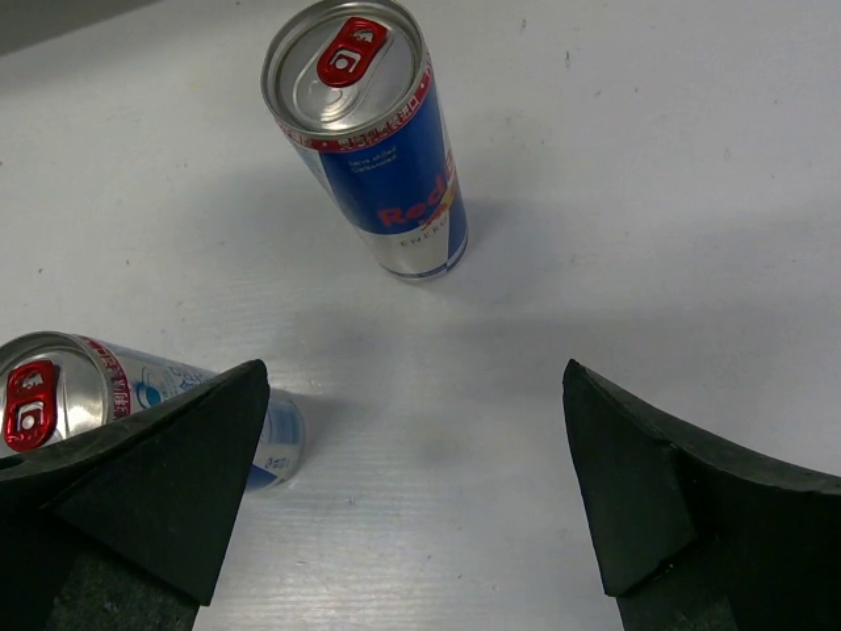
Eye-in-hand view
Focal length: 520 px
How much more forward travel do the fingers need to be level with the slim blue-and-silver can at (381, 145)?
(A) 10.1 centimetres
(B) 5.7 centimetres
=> B
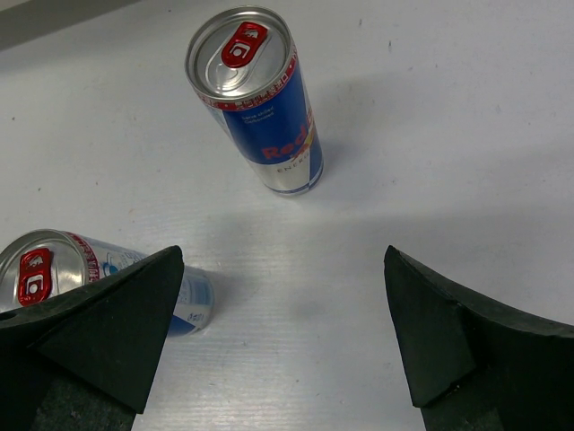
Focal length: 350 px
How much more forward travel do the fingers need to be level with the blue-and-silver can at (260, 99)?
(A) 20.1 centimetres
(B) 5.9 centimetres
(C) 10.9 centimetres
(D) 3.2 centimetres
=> B
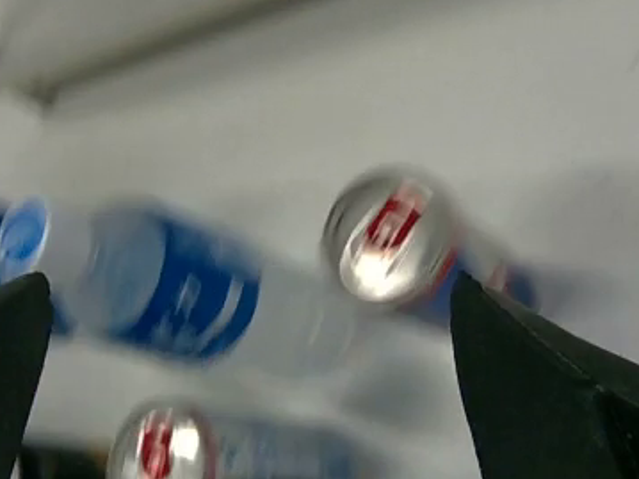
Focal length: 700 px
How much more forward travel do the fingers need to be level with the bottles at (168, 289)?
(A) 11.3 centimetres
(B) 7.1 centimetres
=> B
